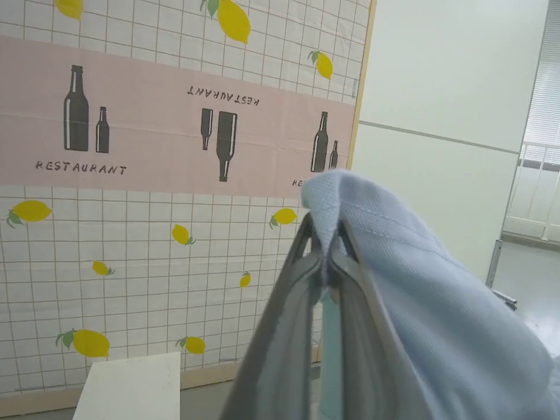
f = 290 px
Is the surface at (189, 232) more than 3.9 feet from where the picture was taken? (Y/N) N
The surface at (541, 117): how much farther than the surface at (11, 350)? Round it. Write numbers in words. Six feet
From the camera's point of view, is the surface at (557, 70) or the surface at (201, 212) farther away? The surface at (557, 70)
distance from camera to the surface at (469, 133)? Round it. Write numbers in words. Four feet
